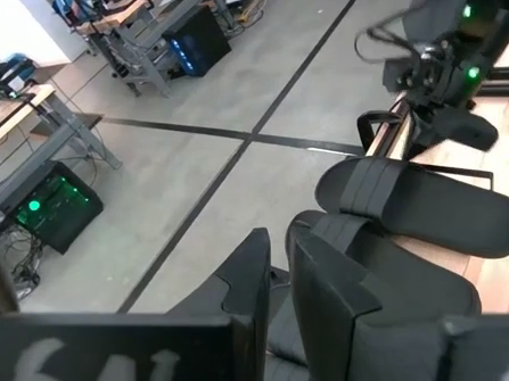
- Looking at the picture, what's the actual width of the strap at (377, 171)? In centimeters, please.
= 5.7
